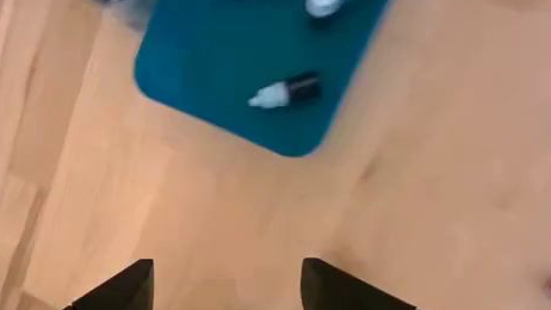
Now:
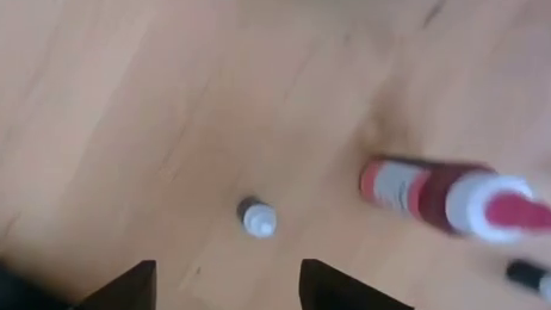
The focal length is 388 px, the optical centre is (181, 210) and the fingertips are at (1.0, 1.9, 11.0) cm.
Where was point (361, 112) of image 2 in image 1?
[321, 249]
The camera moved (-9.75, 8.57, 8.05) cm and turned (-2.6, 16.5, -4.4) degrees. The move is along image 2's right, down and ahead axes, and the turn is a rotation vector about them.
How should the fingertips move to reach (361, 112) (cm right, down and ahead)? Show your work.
In image 1: (321, 249)
Lens distortion: small
Corrected for the turn = (321, 249) rotated by (2.6, -16.5, 4.4) degrees = (201, 235)
Disparity in x = 201 − 361 = -160 px
Pixels from centre = 201 − 181 = 20 px
Depth = (focal length × move right − pixels from centre × move ahead) ÷ disparity = (388 × (-9.75) − 20 × 8.05) ÷ (-160) = (-3783 − 161) ÷ (-160) = -3944 ÷ (-160) = 24.6 cm
Right of the camera ≈ 11.6 cm
Down from the camera ≈ -6.2 cm
Offset = (right, down, depth) − fingertips = (11.6, -6.2, 24.6) − (1.0, 1.9, 11.0) = (10.6, -8.1, 13.6) cm
Between the fingers? no
